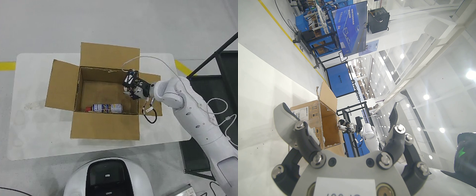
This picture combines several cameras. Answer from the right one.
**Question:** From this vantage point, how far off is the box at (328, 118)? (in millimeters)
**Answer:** 706

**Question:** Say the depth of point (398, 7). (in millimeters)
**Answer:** 3781

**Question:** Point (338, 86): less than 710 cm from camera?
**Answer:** yes

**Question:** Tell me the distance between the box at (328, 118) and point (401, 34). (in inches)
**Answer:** 183.1

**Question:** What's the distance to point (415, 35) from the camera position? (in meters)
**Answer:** 3.815

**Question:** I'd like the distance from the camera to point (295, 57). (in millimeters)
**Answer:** 1916

